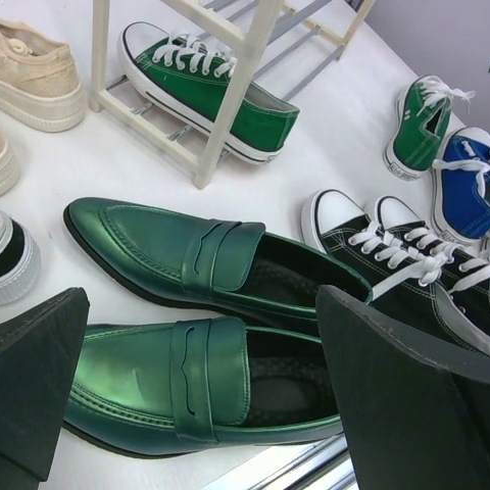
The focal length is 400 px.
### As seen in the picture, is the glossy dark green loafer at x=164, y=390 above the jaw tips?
No.

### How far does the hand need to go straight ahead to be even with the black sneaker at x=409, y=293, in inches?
Roughly 5.8 inches.

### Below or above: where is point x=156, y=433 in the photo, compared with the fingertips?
Below.

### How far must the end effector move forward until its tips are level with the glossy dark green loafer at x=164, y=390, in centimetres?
Roughly 2.8 centimetres.

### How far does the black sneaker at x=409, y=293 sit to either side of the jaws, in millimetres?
Right: 217 millimetres.

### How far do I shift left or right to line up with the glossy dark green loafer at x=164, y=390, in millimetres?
Left: 26 millimetres.

